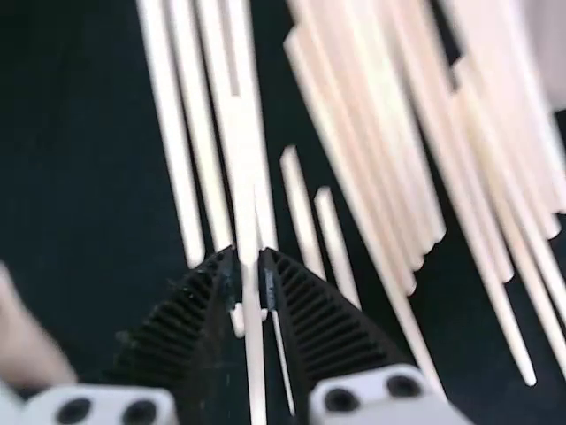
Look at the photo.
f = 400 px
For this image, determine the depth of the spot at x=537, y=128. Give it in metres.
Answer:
0.143
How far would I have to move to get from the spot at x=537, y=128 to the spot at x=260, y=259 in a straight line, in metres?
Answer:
0.108
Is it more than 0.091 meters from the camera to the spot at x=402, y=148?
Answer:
Yes
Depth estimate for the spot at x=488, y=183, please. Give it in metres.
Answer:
0.151
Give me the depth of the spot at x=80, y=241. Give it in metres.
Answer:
0.143
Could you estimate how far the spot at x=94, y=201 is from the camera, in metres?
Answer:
0.137
